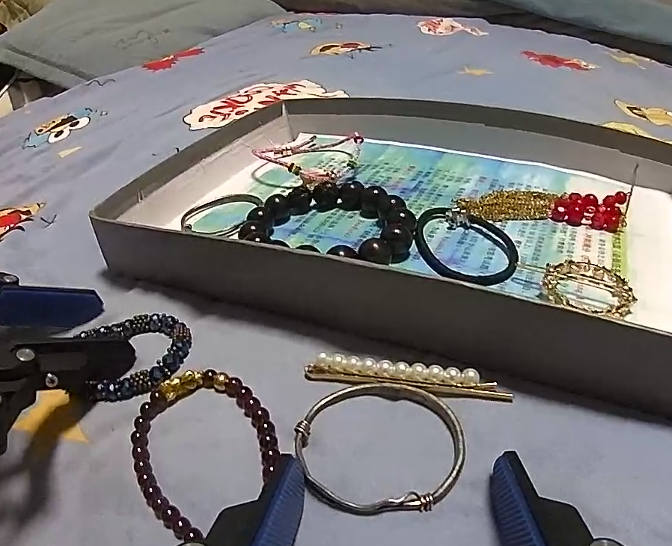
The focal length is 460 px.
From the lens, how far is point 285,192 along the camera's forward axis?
0.28 m

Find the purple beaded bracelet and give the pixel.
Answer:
(205, 438)

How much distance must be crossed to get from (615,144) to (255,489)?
27.2 cm

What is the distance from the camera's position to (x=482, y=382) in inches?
5.39

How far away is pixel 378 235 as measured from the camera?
0.22 metres

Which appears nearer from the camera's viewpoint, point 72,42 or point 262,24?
point 72,42

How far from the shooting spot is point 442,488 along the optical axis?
0.351ft

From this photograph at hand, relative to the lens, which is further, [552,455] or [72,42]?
[72,42]

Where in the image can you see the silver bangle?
(381, 446)

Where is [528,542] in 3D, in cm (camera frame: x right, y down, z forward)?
(3.7, 5.1, 7.2)

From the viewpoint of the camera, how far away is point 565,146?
0.852 ft

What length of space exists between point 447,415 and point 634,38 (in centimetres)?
110.5

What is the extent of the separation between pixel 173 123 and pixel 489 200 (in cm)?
33.8

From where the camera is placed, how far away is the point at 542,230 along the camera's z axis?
21.3 cm

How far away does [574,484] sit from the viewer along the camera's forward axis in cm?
10.2

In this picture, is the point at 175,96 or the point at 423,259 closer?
the point at 423,259

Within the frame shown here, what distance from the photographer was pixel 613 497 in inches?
3.79

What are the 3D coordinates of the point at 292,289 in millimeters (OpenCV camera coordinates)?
(-16, 6, 168)

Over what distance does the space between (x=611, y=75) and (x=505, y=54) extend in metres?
0.17
